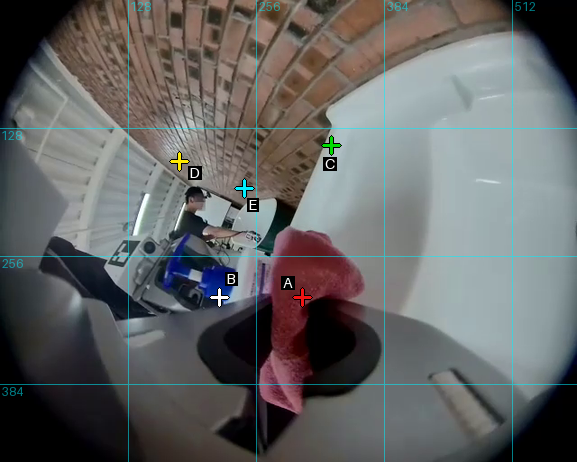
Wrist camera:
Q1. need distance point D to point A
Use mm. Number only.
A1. 2134

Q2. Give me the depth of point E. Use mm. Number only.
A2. 1562

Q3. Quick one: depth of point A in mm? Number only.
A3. 79

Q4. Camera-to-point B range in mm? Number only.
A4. 97

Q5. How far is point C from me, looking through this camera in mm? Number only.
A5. 267

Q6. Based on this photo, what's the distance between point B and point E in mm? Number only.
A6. 1634

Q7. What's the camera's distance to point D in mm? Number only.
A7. 1377

